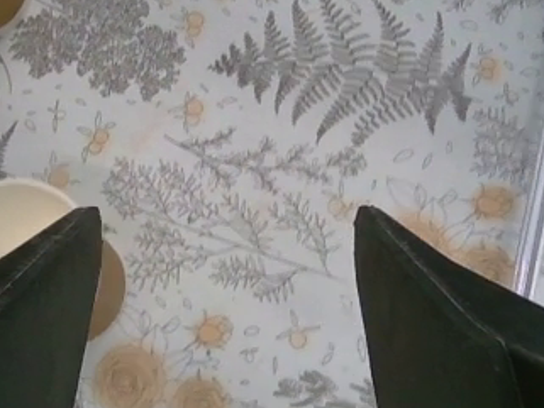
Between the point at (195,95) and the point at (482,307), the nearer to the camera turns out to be the point at (482,307).
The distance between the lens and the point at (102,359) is 15.0 inches.
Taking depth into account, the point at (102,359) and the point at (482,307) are 12.7 inches apart.
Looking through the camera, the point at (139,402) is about 14.8 inches away.
